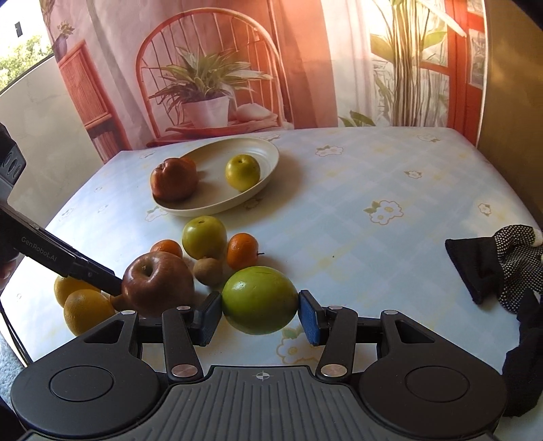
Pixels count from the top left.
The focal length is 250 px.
Q: Guess how far the spot at <204, 199> is from the lens.
A: about 341mm
Q: How far is it from the spot at <338, 145> over to the spot at <314, 93>?
A: about 218mm
Q: How far back from the spot at <338, 145> is the spot at <314, 93> along the optical axis?
A: about 123mm
